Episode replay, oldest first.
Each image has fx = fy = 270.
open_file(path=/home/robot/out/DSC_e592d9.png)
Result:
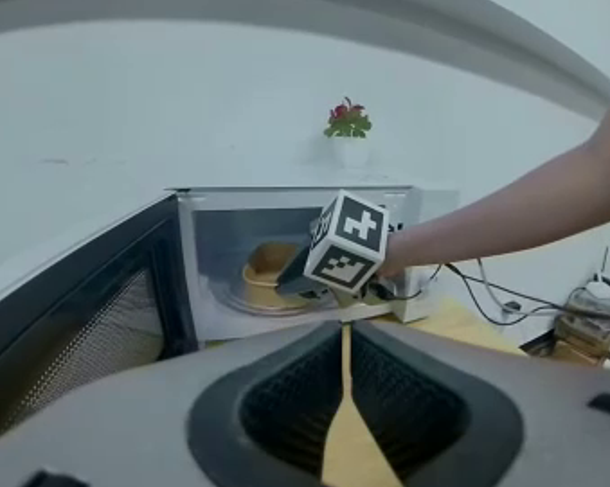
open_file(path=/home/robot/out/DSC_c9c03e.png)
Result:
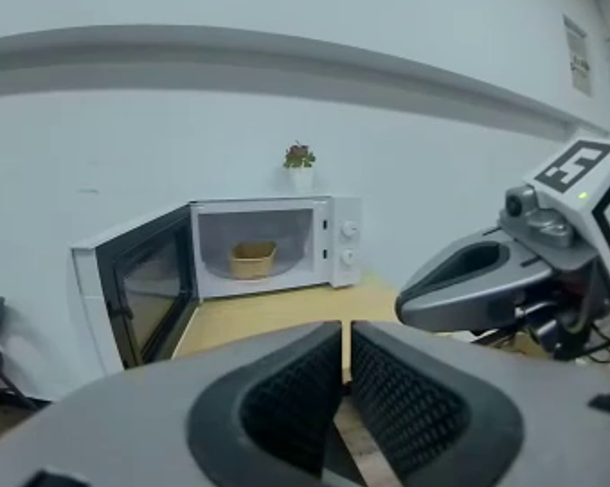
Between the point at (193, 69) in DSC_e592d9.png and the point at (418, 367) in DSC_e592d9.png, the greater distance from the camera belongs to the point at (193, 69) in DSC_e592d9.png.
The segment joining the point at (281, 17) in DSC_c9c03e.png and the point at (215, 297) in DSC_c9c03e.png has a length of 0.85 m.
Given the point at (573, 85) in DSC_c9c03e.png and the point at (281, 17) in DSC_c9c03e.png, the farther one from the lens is the point at (573, 85) in DSC_c9c03e.png.
